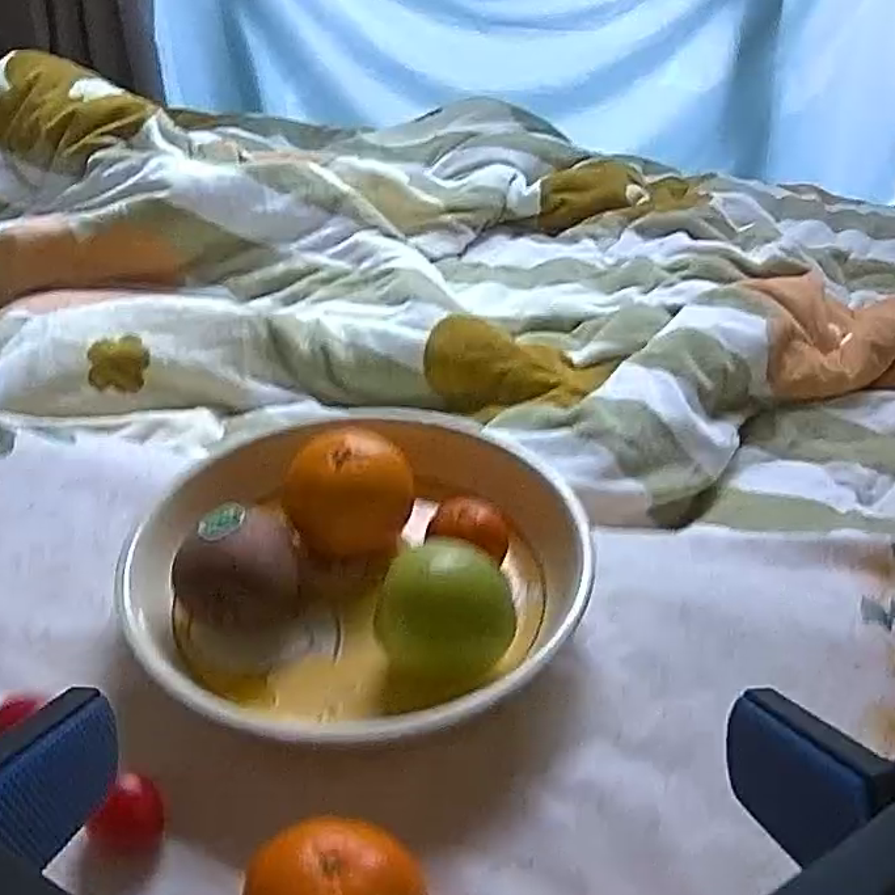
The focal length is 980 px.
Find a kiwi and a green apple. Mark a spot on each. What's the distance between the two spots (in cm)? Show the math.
Kiwi: pixel (237, 569), depth ≈ 38.1 cm
Green apple: pixel (448, 616), depth ≈ 35.6 cm
Difference across the image ≈ 8.3 cm
Depth difference = 38.1 - 35.6 = 2.5 cm
Distance = √(difference across the image² + depth difference²) = √(8.3² + 2.5²) = 8.7 cm
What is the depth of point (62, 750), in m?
0.111
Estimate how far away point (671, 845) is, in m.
0.316
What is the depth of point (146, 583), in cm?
40.1
